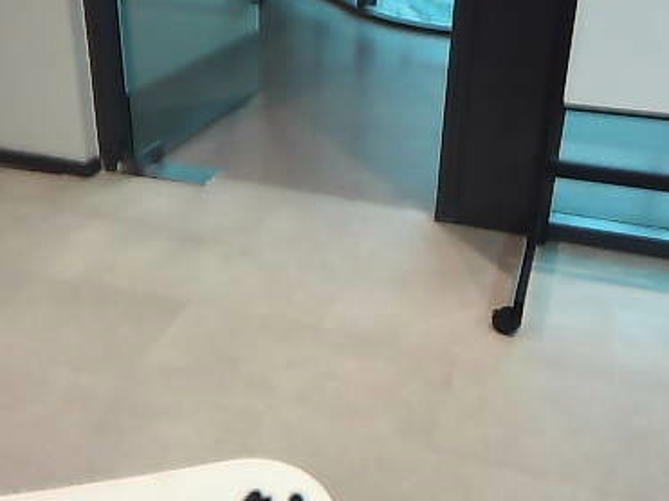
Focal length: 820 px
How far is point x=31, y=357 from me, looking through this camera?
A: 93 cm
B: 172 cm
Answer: B
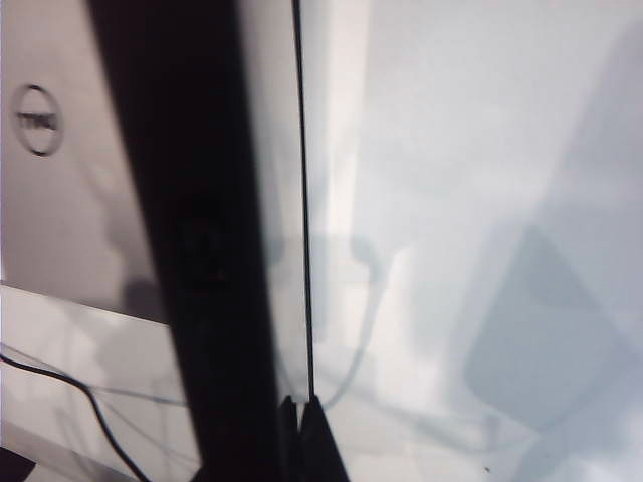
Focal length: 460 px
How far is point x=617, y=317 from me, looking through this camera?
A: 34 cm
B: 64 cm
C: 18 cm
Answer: C
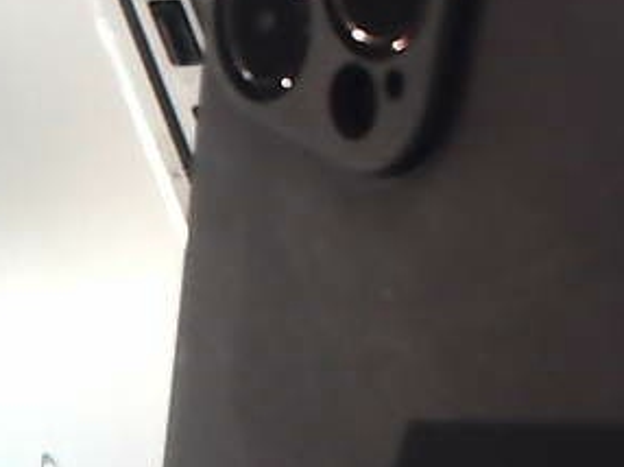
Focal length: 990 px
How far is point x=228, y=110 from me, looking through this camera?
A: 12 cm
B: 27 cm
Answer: A
